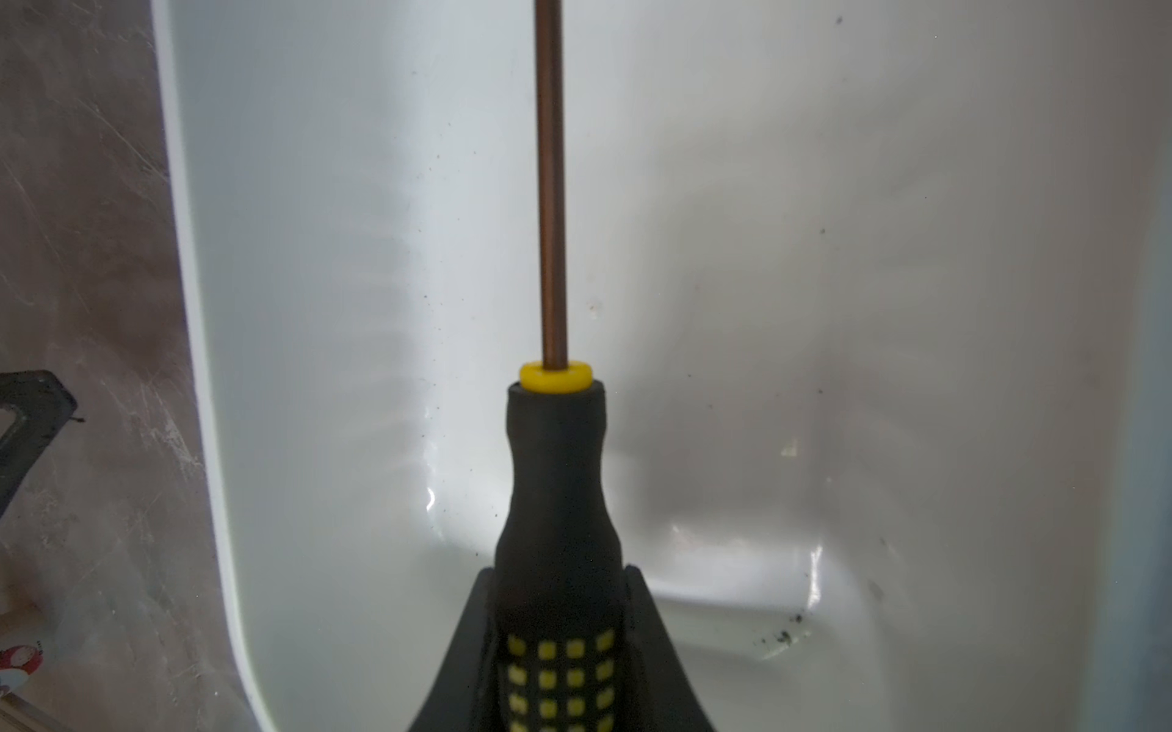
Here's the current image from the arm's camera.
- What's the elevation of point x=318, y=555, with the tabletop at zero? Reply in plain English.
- Point x=318, y=555 is 5 centimetres above the tabletop.
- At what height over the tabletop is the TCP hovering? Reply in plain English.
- The tool tip's height over the tabletop is 4 centimetres.
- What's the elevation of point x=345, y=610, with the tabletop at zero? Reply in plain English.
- Relative to the tabletop, the height of point x=345, y=610 is 4 centimetres.
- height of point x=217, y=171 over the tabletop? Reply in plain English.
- Point x=217, y=171 is 6 centimetres above the tabletop.
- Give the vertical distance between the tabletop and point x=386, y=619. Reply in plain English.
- Point x=386, y=619 is 3 centimetres above the tabletop.
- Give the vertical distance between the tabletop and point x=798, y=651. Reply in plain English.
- Measured up from the tabletop, point x=798, y=651 is at 0 centimetres.
